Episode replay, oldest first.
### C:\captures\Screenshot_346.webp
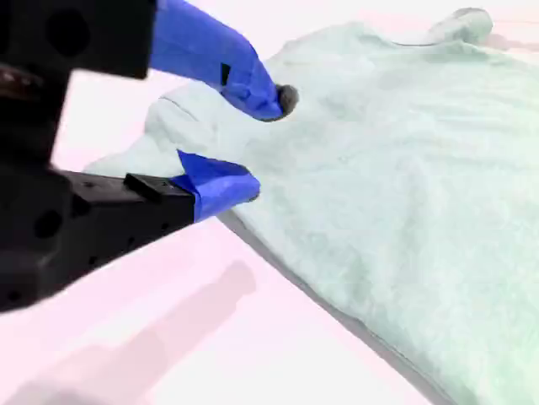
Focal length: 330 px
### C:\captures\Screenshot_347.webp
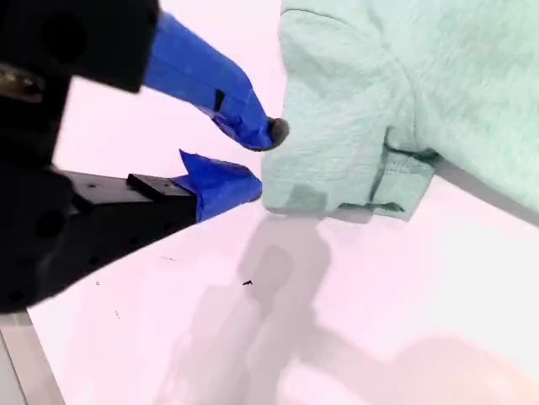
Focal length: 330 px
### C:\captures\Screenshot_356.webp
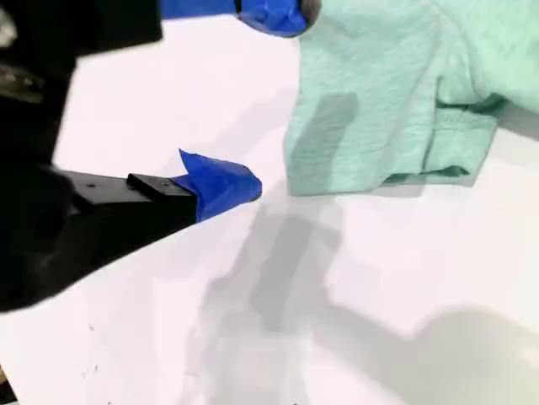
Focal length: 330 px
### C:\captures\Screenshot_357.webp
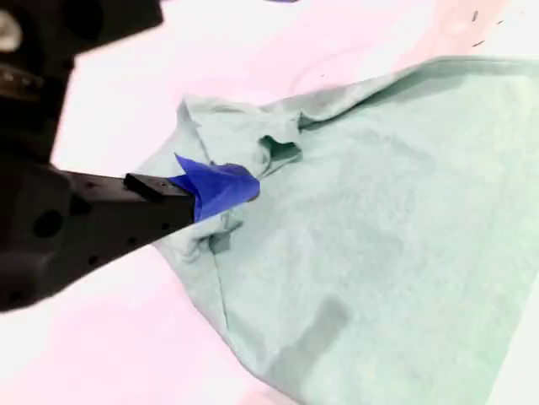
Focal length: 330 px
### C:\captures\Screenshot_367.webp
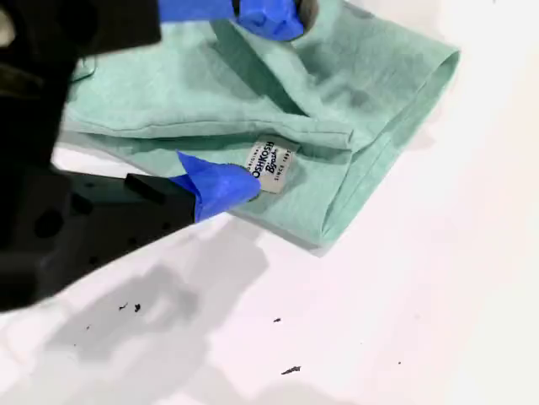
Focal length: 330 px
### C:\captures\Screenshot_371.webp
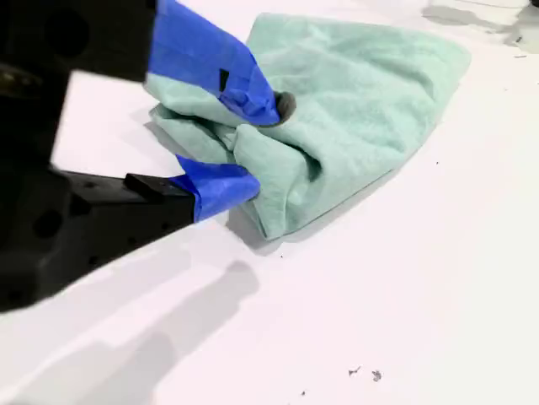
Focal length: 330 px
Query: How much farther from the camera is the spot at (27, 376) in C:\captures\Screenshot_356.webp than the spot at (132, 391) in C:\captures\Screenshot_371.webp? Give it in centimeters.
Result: 14.2 centimetres
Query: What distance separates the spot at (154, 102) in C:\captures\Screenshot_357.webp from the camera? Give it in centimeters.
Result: around 28.0 centimetres
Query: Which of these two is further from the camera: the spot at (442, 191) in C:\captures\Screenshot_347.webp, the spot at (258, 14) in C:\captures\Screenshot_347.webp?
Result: the spot at (258, 14) in C:\captures\Screenshot_347.webp
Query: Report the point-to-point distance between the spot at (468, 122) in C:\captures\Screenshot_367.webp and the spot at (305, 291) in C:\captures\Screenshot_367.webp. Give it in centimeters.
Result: around 7.5 centimetres
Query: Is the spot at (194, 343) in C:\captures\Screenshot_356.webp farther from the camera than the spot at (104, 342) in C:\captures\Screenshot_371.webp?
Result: yes
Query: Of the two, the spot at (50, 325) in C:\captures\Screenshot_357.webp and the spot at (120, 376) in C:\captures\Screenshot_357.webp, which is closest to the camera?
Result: the spot at (120, 376) in C:\captures\Screenshot_357.webp
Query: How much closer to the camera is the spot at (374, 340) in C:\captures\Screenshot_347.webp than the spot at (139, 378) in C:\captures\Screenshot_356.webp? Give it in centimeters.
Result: 5.8 centimetres
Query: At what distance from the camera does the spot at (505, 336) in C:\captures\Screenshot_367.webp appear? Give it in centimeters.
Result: around 8.9 centimetres
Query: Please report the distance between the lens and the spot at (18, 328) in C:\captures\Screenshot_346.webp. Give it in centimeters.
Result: around 10.9 centimetres
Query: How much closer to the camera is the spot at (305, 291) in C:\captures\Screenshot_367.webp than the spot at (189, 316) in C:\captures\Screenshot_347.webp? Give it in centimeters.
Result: 3.6 centimetres
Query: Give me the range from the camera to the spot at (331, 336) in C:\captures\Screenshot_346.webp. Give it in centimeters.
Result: around 9.4 centimetres
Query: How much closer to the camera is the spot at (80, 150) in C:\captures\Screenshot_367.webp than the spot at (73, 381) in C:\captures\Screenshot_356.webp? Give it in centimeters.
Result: 3.8 centimetres
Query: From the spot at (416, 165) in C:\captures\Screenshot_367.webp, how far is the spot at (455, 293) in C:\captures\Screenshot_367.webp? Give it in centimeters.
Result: around 4.0 centimetres
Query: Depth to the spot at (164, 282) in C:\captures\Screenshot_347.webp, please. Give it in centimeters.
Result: around 15.6 centimetres
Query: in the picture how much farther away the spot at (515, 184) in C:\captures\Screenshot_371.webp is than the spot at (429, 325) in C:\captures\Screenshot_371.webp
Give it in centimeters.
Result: around 2.7 centimetres
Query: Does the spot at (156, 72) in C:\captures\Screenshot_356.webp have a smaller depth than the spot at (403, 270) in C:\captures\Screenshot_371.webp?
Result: no
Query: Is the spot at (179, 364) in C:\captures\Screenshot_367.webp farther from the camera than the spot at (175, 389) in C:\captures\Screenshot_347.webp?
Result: no
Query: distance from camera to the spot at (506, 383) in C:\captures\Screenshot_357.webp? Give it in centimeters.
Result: around 10.6 centimetres
